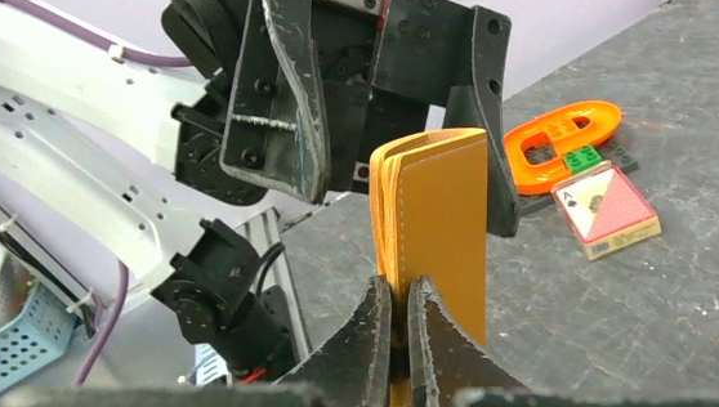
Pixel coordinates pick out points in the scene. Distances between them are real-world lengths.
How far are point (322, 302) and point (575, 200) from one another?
0.285 m

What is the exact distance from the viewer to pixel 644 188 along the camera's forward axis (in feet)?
1.653

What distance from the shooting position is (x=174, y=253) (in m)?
0.476

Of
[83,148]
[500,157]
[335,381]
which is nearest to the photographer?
[335,381]

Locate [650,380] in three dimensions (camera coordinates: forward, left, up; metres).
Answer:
(0.357, -0.198, -0.120)

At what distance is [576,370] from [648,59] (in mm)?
471

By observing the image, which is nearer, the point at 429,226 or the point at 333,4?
the point at 429,226

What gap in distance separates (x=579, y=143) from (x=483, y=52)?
0.349 m

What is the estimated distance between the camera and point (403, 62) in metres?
0.266

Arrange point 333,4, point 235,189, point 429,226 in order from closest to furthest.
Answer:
point 429,226
point 333,4
point 235,189

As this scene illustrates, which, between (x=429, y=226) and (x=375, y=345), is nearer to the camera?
(x=375, y=345)

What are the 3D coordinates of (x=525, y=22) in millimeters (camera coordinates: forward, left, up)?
(820, -249, 270)

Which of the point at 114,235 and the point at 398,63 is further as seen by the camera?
the point at 114,235

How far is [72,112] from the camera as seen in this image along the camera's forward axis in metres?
0.398

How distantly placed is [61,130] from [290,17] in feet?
0.994

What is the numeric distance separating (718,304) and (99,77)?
452 mm

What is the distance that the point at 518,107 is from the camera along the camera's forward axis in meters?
0.742

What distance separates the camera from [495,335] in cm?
45.4

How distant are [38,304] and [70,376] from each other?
0.109 meters

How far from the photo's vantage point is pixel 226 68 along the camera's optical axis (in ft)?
1.080

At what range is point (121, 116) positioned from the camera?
38.2cm

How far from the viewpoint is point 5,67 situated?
38.6 centimetres

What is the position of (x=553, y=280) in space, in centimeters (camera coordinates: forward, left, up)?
(47.2, -17.0, -6.7)
